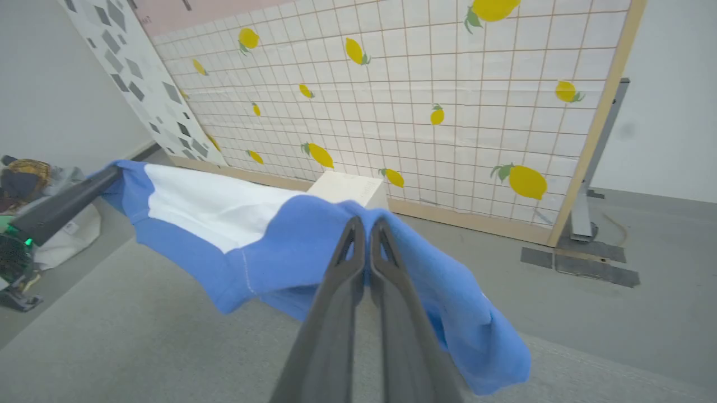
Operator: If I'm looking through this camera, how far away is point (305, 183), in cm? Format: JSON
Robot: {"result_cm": 107.4}
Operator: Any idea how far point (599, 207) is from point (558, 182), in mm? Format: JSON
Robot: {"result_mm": 294}
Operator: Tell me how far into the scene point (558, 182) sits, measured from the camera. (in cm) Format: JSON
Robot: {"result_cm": 58.7}
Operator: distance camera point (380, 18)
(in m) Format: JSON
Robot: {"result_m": 0.546}
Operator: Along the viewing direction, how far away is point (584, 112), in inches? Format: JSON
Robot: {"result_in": 19.0}
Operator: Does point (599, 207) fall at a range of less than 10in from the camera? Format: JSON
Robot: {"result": false}
